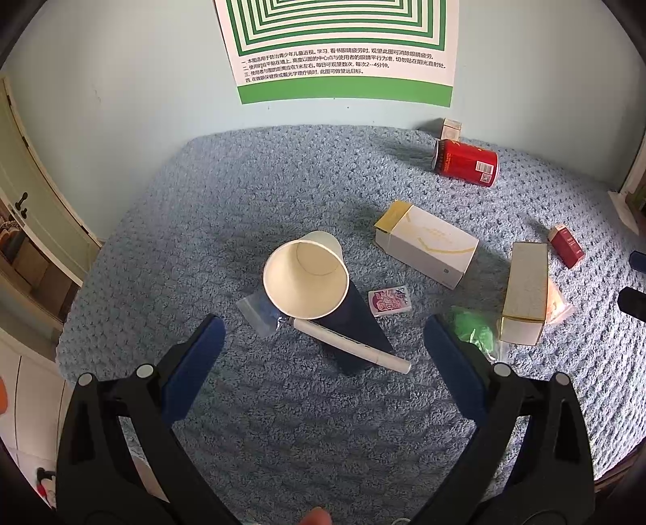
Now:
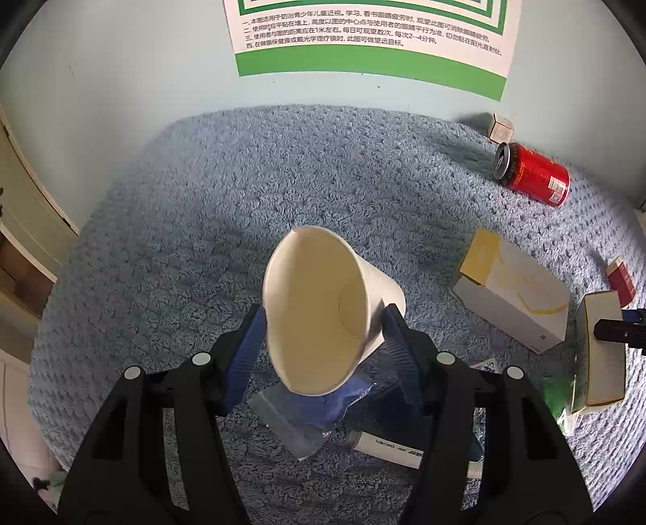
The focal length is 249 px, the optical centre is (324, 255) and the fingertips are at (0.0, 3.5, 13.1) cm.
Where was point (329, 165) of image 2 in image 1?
[303, 170]
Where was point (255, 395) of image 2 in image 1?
[242, 303]
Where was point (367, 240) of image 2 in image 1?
[321, 214]
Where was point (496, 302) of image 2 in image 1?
[402, 245]
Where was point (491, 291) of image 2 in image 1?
[395, 236]
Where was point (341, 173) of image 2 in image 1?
[310, 174]
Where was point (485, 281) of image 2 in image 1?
[391, 230]
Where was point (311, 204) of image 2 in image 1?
[288, 195]
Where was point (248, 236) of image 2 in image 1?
[246, 216]
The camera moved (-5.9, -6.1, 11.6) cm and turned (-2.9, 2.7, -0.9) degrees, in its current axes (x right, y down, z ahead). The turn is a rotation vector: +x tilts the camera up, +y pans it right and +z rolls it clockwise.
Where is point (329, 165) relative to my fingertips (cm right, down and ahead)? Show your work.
Match in image 1: (303, 170)
Lens distortion: small
Corrected for the turn = (303, 170) rotated by (2.9, -2.7, 0.9) degrees = (292, 155)
Parallax in x = 292 - 329 = -37 px
Pixels from centre = 292 - 324 = -32 px
Depth = (focal length * move right - pixels from centre * move ahead) / parallax = (249 * (-5.9) - (-32) * 11.6) / (-37) = (-1469.1 - (-371.2)) / (-37) = -1097.9 / (-37) = 29.7 cm
Right of the camera ≈ 0.7 cm
Down from the camera ≈ -11.3 cm
Offset = (right, down, depth) - fingertips = (0.7, -11.3, 29.7) - (0.0, 3.5, 13.1) = (0.7, -14.8, 16.6) cm
Between the fingers? no
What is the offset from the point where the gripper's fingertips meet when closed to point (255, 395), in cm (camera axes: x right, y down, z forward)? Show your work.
Match in image 1: (242, 303)
Lens distortion: too large to triangulate
Estimated depth ≈ 15.8 cm
Right of the camera ≈ -5.1 cm
Down from the camera ≈ 10.4 cm
Offset = (right, down, depth) - fingertips = (-5.1, 10.4, 15.8) - (0.0, 3.5, 13.1) = (-5.1, 6.9, 2.7) cm
Between the fingers? no
